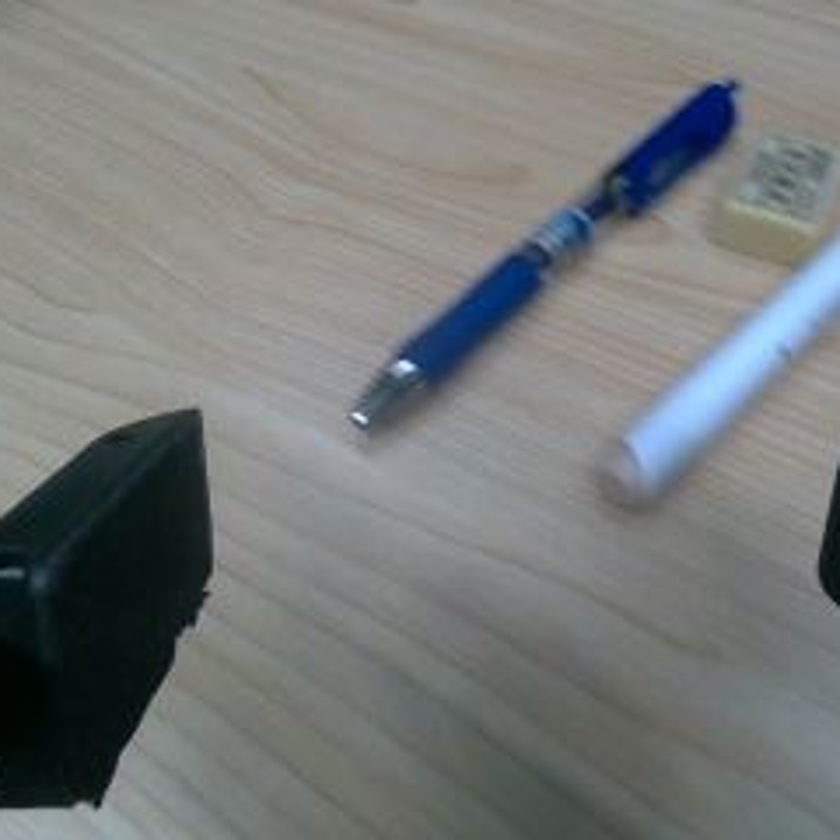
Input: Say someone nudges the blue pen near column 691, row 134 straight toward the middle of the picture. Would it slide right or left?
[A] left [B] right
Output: A
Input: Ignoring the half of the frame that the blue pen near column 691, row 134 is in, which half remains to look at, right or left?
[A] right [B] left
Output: B
